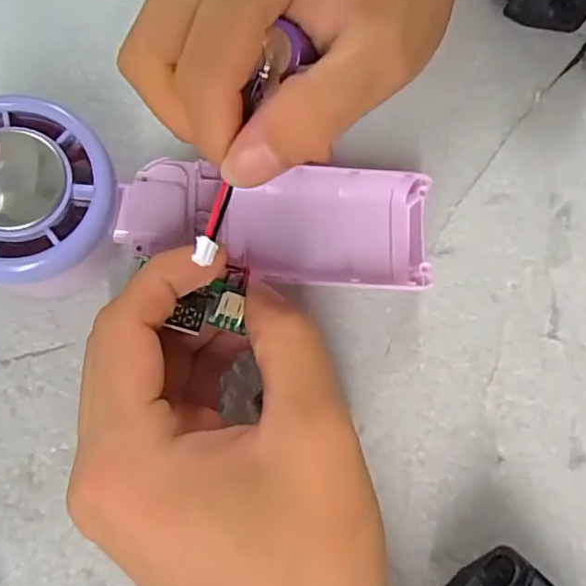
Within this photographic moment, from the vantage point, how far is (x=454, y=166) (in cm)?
23.0

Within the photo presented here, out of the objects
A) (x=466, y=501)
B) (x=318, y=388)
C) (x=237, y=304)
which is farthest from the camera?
(x=466, y=501)

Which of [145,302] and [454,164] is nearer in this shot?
[145,302]

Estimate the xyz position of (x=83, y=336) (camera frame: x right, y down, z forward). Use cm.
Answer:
(-7.8, 1.6, 20.7)

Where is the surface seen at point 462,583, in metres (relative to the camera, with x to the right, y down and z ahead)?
(0.052, 0.090, 0.189)

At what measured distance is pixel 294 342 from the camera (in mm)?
155

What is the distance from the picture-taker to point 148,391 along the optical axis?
0.14 m

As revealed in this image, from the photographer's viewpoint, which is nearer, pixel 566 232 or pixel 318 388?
pixel 318 388

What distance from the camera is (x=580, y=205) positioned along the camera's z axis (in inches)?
9.01

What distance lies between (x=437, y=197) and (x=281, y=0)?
0.11 m

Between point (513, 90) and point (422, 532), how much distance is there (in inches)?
6.91

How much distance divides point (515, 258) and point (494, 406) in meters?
0.06

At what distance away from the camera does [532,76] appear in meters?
0.24

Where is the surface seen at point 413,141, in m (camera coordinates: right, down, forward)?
(0.049, -0.061, 0.230)

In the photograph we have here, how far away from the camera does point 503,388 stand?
21.7cm

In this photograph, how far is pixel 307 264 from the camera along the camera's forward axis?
209mm

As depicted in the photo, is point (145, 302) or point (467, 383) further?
point (467, 383)

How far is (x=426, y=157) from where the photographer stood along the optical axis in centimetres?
23.0

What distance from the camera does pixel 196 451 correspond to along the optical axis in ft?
0.45

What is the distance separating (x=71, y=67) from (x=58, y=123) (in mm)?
71

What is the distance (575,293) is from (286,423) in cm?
13.8

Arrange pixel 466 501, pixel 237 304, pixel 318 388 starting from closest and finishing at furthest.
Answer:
1. pixel 318 388
2. pixel 237 304
3. pixel 466 501

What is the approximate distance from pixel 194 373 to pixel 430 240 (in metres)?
0.10
